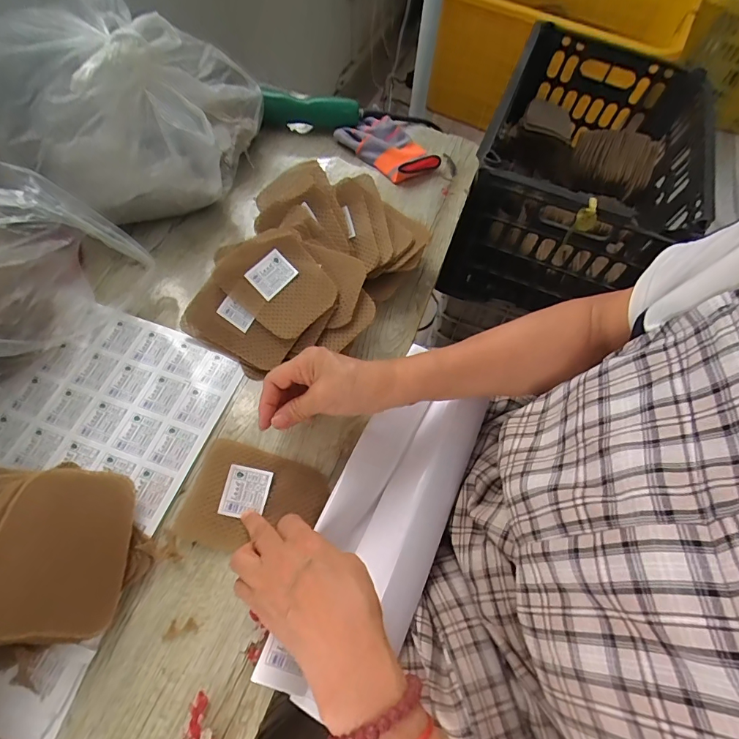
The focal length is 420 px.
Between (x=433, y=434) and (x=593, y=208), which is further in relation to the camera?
(x=593, y=208)

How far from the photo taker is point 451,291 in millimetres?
808

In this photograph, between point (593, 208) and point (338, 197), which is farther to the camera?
point (593, 208)

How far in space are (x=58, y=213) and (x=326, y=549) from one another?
38.9 cm

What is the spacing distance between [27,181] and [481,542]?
52.7 cm

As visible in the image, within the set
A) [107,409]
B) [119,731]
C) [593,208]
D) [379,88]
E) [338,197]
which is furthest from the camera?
[379,88]

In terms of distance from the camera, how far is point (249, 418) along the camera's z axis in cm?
42.8

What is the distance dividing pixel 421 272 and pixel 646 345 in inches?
11.88

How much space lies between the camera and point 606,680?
0.655ft

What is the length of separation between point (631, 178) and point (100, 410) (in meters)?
0.95

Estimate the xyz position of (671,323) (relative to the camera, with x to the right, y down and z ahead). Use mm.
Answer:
(183, -28, 254)

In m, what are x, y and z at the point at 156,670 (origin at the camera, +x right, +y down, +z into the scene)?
(-0.165, 0.234, 0.326)

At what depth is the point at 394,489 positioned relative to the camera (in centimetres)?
40.5

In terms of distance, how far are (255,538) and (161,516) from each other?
0.10 m

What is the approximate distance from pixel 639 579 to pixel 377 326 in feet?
1.17

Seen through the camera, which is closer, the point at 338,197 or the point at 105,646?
the point at 105,646

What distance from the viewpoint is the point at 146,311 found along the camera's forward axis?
491 mm

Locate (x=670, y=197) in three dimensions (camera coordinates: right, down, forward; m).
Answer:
(0.489, -0.279, 0.680)

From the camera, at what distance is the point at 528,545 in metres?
0.26

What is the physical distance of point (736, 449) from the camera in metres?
0.19

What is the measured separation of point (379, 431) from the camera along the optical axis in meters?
0.41

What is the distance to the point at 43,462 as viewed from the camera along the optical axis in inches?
15.78

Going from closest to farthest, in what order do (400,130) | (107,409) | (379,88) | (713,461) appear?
1. (713,461)
2. (107,409)
3. (400,130)
4. (379,88)
